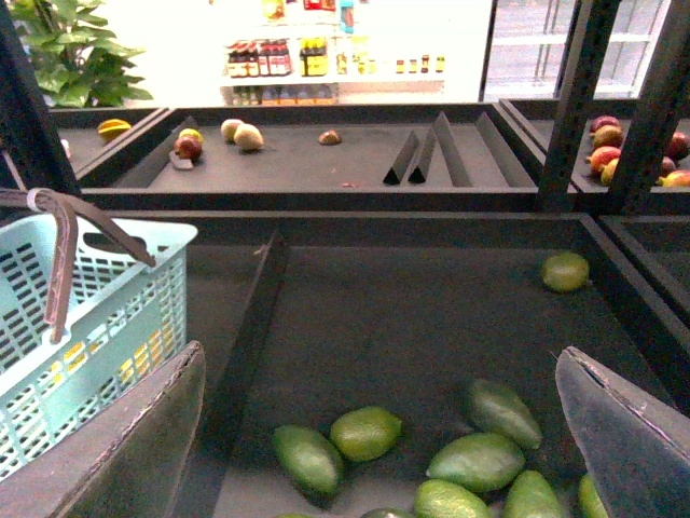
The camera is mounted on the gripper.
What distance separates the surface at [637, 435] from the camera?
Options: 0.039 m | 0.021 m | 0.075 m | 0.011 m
0.075 m
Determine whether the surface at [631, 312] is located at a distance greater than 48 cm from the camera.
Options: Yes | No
Yes
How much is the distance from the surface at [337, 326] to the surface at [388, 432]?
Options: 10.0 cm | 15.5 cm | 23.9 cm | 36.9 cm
23.9 cm
